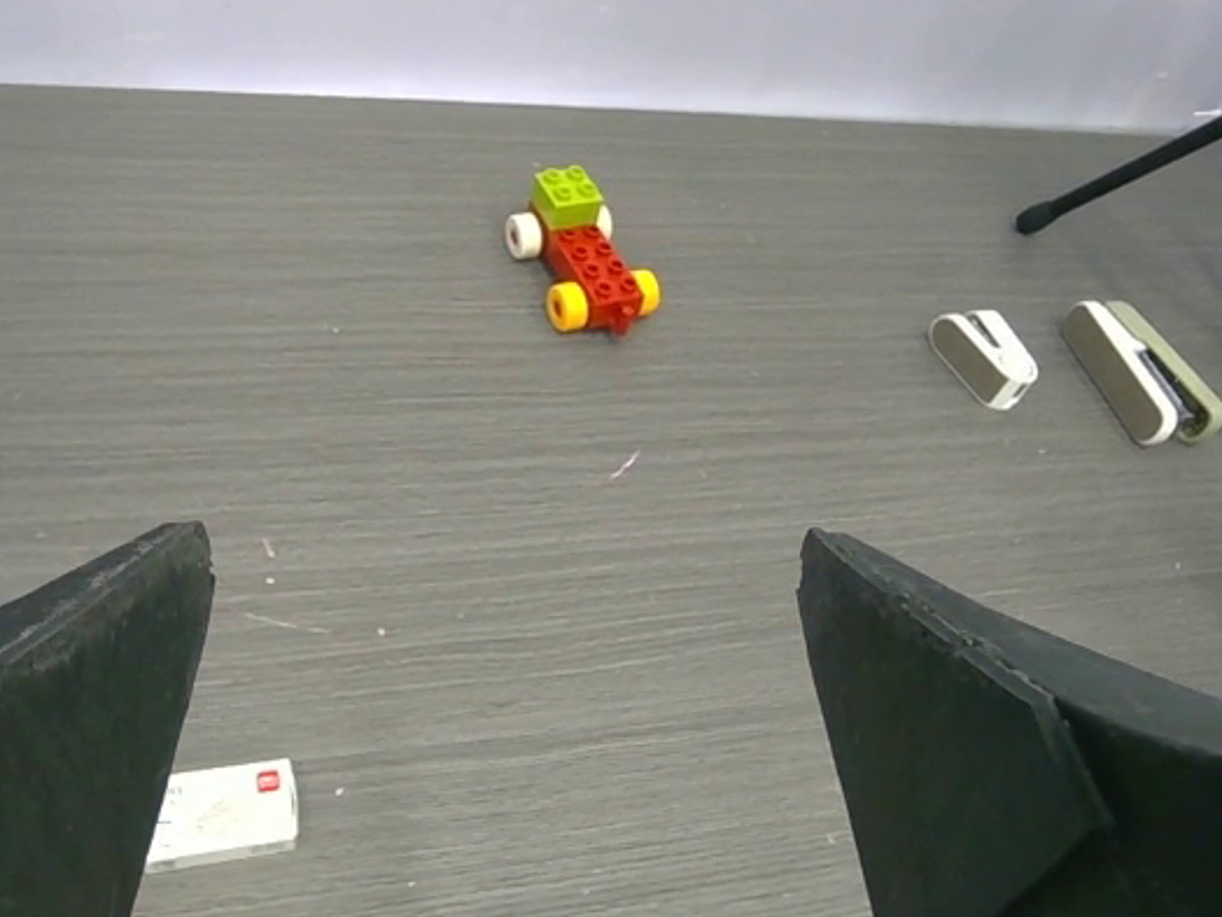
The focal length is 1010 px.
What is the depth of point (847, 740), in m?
0.13
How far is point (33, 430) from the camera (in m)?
0.48
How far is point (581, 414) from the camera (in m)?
0.55
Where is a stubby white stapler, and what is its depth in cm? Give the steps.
Location: (975, 341)
Opposite edges: (950, 312), (1021, 396)
Apparent size = sqrt((1021 - 950)**2 + (396 - 312)**2) = 110 px
Real size ~ 6.5 cm
Distance = focal length * real size / apparent size = 1010 * 6.5 / 110 = 59.7 cm
